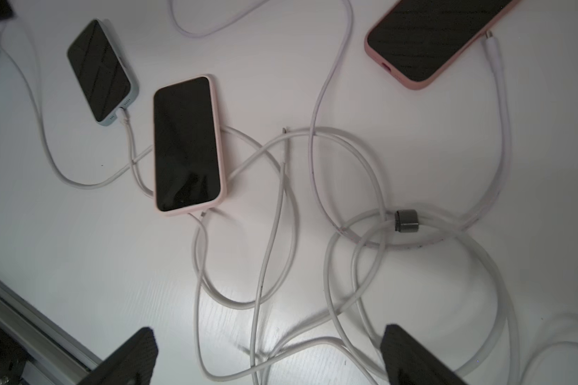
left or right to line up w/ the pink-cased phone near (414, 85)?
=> right
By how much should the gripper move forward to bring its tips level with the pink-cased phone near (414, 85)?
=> 18.0cm
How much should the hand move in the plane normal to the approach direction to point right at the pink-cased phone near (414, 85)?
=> 12.9cm to the right; 8.4cm up
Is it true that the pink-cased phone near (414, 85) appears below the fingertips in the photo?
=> no
